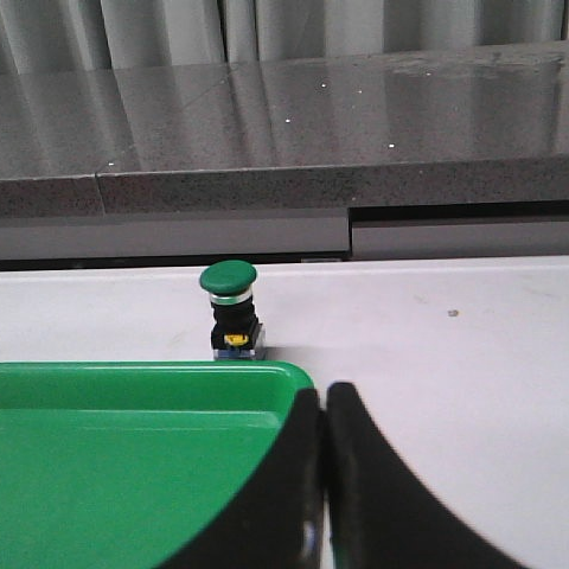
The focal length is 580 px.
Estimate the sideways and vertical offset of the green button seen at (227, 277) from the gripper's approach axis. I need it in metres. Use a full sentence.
The in-plane displacement from the gripper axis to the green button seen at (227, 277) amounts to 0.066 metres to the left and 0.068 metres down.

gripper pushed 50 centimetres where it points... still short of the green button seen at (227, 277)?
no

